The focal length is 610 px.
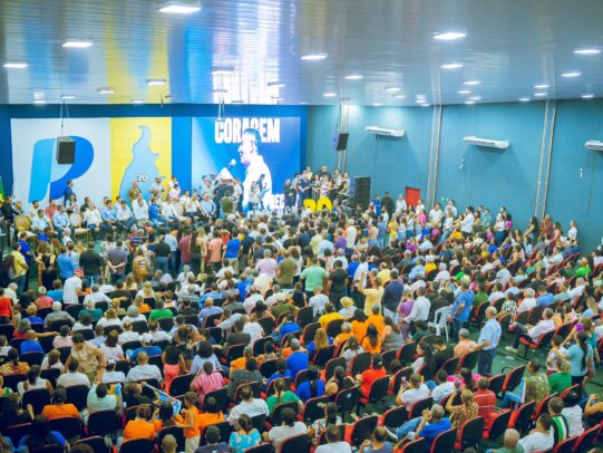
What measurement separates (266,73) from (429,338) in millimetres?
5053

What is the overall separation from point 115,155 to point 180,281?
39.1 ft

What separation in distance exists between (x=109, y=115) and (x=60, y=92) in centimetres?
885

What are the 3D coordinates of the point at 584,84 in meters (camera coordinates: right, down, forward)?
(5.82, -2.92, 12.24)

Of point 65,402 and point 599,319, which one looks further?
point 599,319

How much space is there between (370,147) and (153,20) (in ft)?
69.5

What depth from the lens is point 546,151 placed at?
60.1ft

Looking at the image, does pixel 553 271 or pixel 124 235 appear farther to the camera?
pixel 124 235

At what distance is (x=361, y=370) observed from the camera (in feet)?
27.4

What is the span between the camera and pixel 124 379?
7.59 meters

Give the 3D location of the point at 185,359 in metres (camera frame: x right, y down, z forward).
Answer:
(-1.56, 1.80, 8.39)

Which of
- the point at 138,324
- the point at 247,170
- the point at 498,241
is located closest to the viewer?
the point at 138,324

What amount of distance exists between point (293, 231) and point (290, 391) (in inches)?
370

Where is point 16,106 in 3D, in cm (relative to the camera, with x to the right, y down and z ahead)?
(-915, -385, 2032)

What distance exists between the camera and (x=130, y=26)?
18.2 ft

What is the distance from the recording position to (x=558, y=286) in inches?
465

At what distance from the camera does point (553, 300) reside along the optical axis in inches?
429

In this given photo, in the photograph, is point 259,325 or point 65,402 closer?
point 65,402

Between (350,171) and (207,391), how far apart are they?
20443mm

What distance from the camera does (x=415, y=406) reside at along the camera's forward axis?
23.0 feet

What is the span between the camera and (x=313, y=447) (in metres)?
6.74

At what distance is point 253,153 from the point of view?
1027 inches

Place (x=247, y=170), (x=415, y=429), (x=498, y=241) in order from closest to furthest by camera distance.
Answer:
(x=415, y=429), (x=498, y=241), (x=247, y=170)
